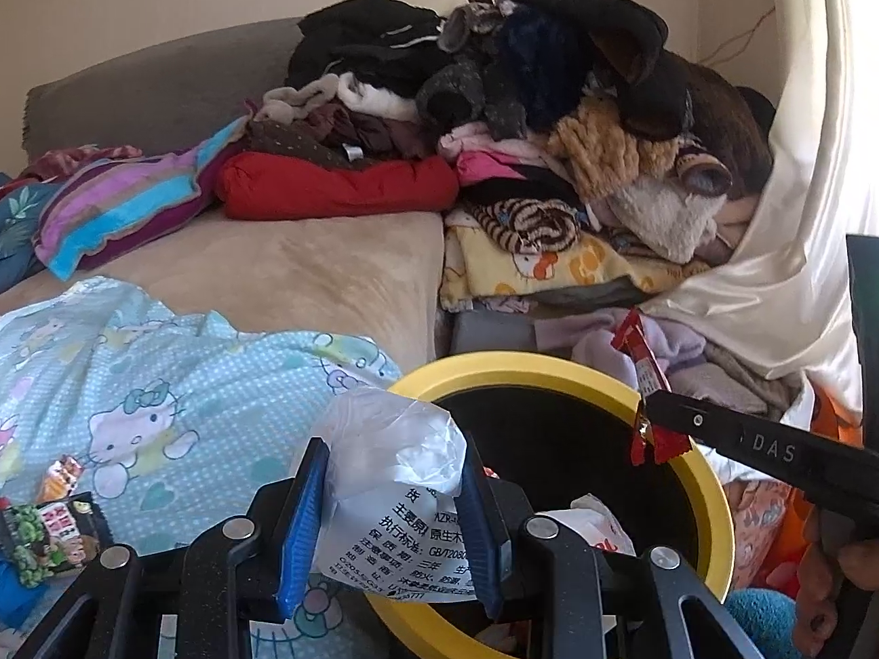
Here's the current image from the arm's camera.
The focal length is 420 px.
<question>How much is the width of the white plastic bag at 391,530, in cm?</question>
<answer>3.4</answer>
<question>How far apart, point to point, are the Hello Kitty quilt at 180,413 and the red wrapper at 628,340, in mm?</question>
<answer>337</answer>
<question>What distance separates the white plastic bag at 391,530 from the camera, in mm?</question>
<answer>106</answer>
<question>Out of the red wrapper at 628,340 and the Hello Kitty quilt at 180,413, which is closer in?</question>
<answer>red wrapper</answer>
